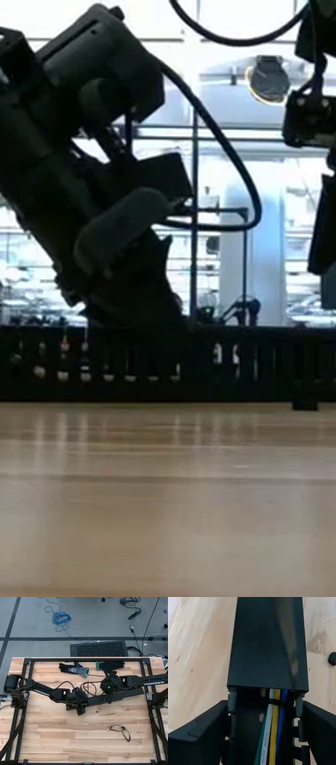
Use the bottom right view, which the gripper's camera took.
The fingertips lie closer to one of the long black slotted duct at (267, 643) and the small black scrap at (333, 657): the long black slotted duct.
